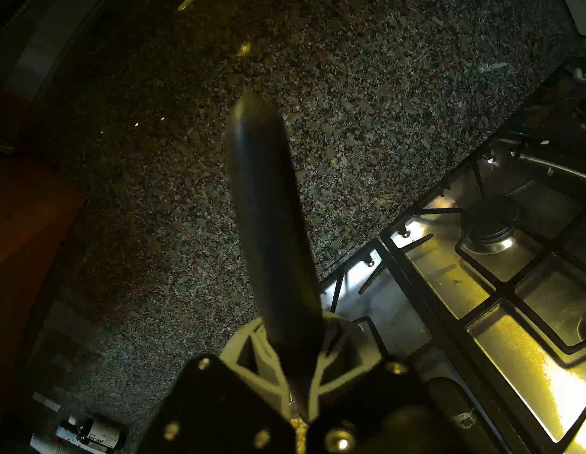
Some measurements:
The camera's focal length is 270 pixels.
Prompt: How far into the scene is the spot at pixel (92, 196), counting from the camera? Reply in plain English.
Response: Its depth is about 45.6 centimeters.

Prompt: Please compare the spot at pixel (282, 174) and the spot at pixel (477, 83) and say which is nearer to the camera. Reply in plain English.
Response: The spot at pixel (282, 174) is closer.

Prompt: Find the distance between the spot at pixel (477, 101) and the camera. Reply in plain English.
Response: I'd estimate 46.0 centimeters.

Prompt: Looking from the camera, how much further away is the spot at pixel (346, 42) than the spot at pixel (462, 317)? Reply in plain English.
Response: Something like 12.3 centimeters.

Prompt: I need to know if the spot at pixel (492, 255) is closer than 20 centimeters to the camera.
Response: No

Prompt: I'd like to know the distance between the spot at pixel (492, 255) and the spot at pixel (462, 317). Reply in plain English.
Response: Roughly 9.4 centimeters in a straight line.

